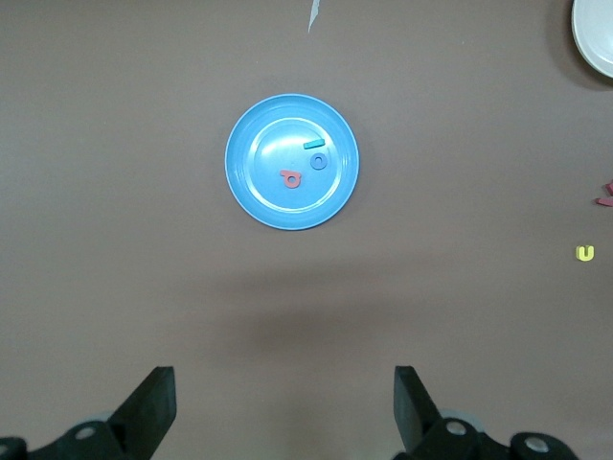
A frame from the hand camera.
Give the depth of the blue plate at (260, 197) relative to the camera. approx. 56.9 centimetres
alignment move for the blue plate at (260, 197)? left by 6.6 centimetres, up by 8.2 centimetres
